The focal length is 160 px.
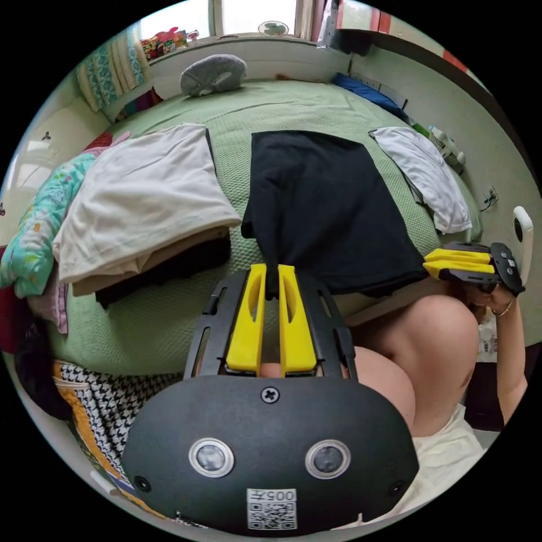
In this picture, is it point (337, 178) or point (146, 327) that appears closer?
point (146, 327)

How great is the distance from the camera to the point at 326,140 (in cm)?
36.4

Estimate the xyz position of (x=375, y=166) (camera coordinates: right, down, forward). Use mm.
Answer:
(303, -324, 353)

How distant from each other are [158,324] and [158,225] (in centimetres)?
19.9

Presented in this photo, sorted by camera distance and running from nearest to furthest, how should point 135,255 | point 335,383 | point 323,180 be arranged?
1. point 335,383
2. point 135,255
3. point 323,180

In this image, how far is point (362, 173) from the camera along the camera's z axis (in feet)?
1.10

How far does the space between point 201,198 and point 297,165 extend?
0.25 meters

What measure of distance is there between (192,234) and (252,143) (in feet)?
1.14

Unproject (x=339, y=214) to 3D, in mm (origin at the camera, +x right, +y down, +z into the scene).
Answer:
(135, -124, 304)

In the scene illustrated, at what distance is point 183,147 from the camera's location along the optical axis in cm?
24.2

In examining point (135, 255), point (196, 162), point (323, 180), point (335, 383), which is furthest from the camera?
point (323, 180)

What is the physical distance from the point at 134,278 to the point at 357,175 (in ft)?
1.82

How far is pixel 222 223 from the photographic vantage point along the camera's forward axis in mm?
219

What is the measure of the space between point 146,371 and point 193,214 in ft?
1.30

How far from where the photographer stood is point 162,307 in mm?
266

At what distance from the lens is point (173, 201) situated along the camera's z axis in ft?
0.64

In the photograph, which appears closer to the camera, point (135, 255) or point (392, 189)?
point (135, 255)

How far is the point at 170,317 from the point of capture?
0.870 ft

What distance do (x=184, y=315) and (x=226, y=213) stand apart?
0.20 meters

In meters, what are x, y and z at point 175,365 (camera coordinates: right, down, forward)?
(-0.217, 0.200, 0.273)

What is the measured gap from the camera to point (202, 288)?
0.28 meters

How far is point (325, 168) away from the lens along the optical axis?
0.33m

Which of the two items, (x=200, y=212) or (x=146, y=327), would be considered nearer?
(x=200, y=212)
